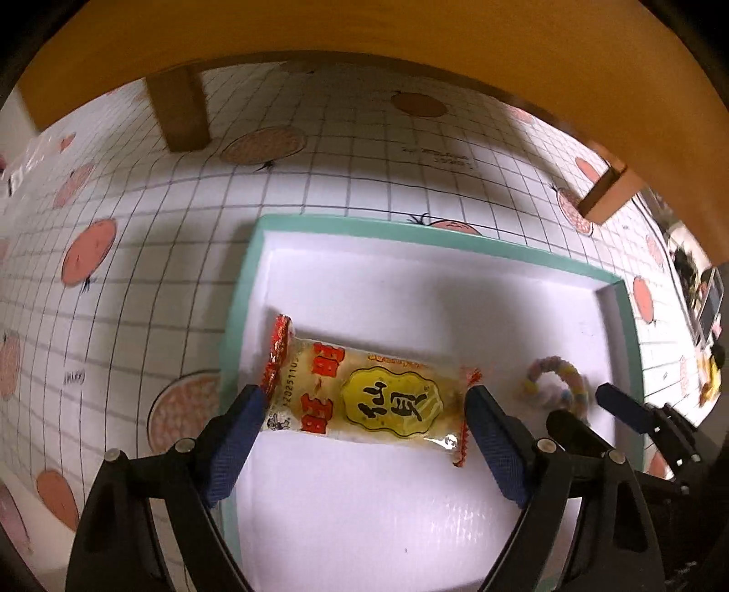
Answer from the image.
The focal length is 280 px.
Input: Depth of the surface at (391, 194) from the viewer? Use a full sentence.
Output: The surface at (391, 194) has a depth from the camera of 186 millimeters.
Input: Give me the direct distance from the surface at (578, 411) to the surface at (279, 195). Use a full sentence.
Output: Going straight from the surface at (578, 411) to the surface at (279, 195) covers 235 millimeters.
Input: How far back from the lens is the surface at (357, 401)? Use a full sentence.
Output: The camera sees the surface at (357, 401) at a depth of 113 millimeters.
